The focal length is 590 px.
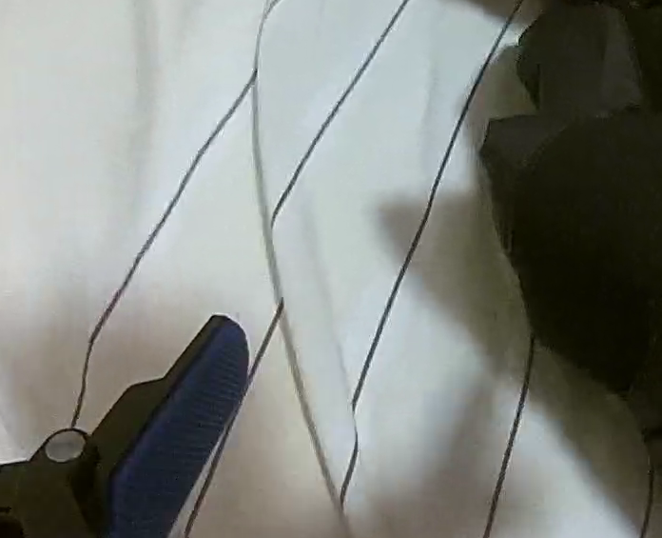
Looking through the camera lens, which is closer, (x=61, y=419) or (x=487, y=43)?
(x=61, y=419)

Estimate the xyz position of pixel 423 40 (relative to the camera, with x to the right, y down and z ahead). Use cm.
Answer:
(4.2, -10.8, 25.9)

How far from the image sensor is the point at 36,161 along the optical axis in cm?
18.9

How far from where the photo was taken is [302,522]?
190mm

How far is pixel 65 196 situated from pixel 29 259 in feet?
0.086

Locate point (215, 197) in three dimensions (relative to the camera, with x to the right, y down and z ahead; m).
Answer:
(-0.045, -0.026, 0.221)

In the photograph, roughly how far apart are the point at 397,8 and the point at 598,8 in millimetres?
107

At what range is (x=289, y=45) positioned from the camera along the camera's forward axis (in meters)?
0.256

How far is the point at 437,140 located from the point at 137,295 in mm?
136

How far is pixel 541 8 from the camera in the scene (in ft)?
0.891

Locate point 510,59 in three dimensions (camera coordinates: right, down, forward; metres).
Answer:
(0.085, -0.100, 0.257)

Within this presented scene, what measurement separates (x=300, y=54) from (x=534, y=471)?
202 millimetres

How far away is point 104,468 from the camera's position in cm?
7.9

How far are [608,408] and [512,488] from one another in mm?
48

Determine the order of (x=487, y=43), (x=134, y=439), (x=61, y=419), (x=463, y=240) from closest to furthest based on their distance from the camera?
(x=134, y=439), (x=61, y=419), (x=463, y=240), (x=487, y=43)

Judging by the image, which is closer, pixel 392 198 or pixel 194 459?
pixel 194 459

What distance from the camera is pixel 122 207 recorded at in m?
0.204

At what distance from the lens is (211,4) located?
239mm

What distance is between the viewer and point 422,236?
0.730 feet

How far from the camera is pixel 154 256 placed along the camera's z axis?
20.6 cm

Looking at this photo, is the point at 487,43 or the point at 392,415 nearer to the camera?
the point at 392,415

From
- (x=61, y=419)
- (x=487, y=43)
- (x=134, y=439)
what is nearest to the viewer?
(x=134, y=439)

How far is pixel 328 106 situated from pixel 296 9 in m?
0.059
